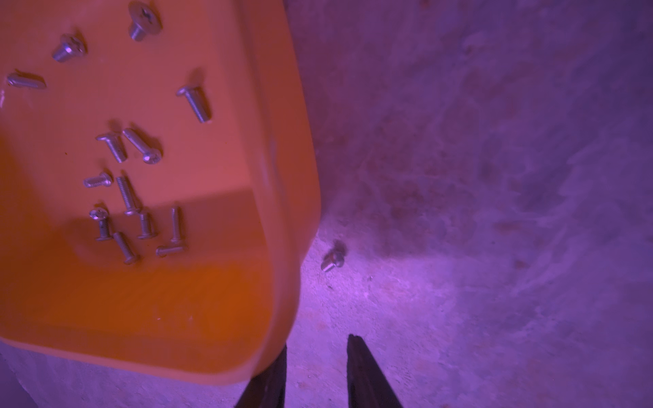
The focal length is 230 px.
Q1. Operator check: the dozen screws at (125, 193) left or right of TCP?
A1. left

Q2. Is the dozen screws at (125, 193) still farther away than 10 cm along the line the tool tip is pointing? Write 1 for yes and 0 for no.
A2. 0

